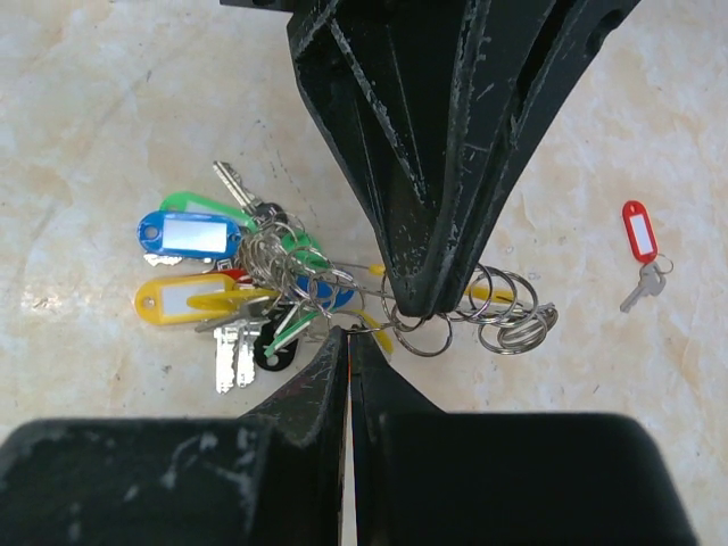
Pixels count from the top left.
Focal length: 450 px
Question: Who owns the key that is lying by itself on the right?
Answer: Can't tell from the photo.

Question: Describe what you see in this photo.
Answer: A black gripper reaches over a pale, marbled surface where a tangle of keys, metal rings and colourful plastic tags is lying. The gripper's dark jaws are close to some of the metal rings. Off to the right, a single key with a red tag lies apart from the rest.

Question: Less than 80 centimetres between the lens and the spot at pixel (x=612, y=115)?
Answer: yes

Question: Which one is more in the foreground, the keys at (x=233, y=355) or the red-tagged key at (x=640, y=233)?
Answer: the keys

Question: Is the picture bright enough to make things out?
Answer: Yes, the scene is well lit and the objects are easy to make out.

